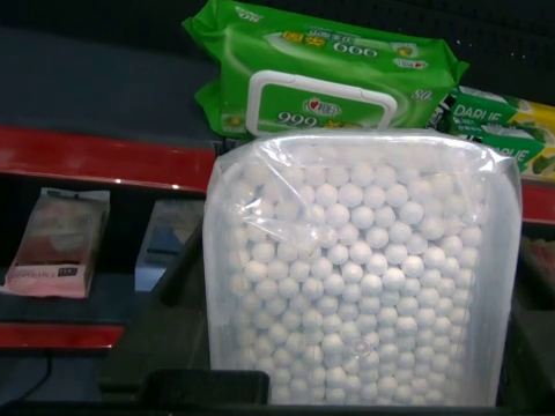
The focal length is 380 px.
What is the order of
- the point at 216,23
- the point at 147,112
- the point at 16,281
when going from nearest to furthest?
the point at 216,23 → the point at 147,112 → the point at 16,281

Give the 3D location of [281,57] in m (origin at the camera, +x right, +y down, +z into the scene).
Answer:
(0.004, -0.109, 0.275)

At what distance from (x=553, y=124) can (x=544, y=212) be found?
0.326ft

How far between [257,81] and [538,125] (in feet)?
1.057

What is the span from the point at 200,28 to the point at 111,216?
0.539 meters

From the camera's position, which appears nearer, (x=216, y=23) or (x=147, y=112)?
(x=216, y=23)

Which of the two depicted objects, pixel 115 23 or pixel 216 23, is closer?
pixel 216 23

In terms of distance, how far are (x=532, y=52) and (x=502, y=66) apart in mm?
50

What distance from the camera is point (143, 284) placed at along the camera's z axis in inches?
26.74

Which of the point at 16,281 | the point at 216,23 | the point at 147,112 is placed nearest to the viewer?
the point at 216,23

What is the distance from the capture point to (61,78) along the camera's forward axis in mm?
372

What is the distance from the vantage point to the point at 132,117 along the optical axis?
352 mm

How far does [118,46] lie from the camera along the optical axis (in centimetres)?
42.0

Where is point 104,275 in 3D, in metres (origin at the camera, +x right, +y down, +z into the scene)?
(-0.296, 0.117, 0.691)

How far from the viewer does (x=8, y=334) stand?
640 millimetres

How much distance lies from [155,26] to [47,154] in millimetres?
216

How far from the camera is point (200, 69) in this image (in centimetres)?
42.0

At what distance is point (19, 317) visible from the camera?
635mm

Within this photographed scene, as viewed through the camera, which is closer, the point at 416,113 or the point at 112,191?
the point at 416,113

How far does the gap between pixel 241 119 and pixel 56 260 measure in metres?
0.494

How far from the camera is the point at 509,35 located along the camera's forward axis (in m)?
0.562

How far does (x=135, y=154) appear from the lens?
33.9cm

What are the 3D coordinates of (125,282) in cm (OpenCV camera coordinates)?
(-26.1, 13.0, 69.1)
